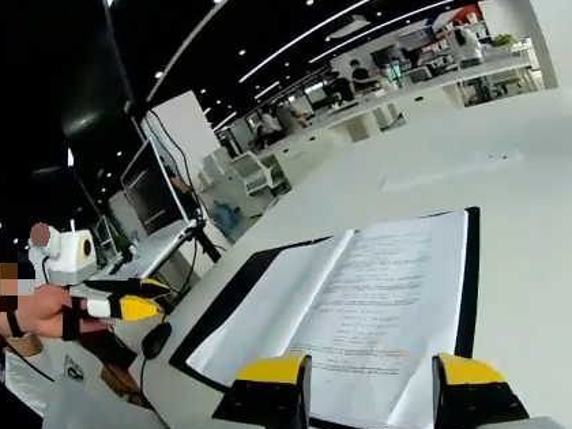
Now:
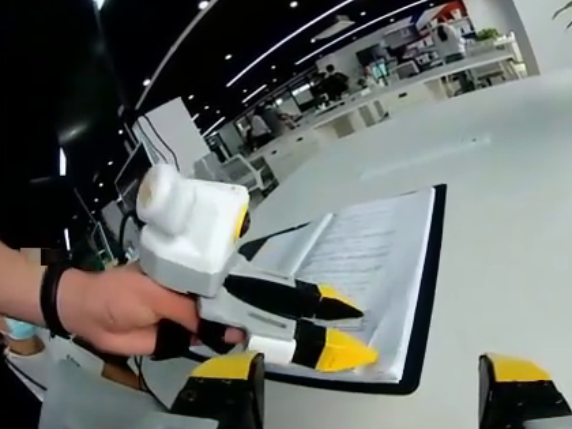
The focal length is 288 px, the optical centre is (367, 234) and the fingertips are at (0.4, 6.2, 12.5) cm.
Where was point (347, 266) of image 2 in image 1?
[376, 297]
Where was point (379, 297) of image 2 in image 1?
[414, 336]
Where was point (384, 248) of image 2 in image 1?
[416, 279]
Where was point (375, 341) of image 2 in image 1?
[411, 388]
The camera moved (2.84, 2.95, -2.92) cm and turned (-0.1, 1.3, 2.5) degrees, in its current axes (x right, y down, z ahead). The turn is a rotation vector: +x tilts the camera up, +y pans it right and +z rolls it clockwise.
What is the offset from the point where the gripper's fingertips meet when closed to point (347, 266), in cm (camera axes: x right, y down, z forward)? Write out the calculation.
In image 1: (376, 297)
Lens distortion: small
With the camera's turn undone = (376, 297) rotated by (0.1, -1.3, -2.5) degrees = (372, 296)
Shift in y = 296 - 266 = 30 px
Pixels from centre = 296 - 234 = 62 px
Depth = (focal length * move down - pixels from centre * move ahead) / shift = (288 * 2.95 - 62 * (-2.92)) / 30 = (849.6 - (-181.04)) / 30 = 1030.64 / 30 = 34.4 cm
Right of the camera = (x - centre x) * depth / focal length = (347 - 367) * 34.4 / 288 = -2.4 cm
Down from the camera = (y - centre y) * depth / focal length = (266 - 234) * 34.4 / 288 = 3.8 cm
From the fingertips = (right, down, depth) - fingertips = (-2.4, 3.8, 34.4) - (0.4, 6.2, 12.5) = (-2.8, -2.4, 21.9) cm
Between the fingers? no
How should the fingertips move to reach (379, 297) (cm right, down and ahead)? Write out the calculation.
In image 1: (414, 336)
Lens distortion: too large to triangulate
Depth by eye ~ 27.4 cm
Right of the camera = (x - centre x) * depth / focal length = (379 - 367) * 27.4 / 288 = 1.1 cm
Down from the camera = (y - centre y) * depth / focal length = (297 - 234) * 27.4 / 288 = 6.0 cm
From the fingertips = (right, down, depth) - fingertips = (1.1, 6.0, 27.4) - (0.4, 6.2, 12.5) = (0.7, -0.2, 14.9) cm
Between the fingers? no
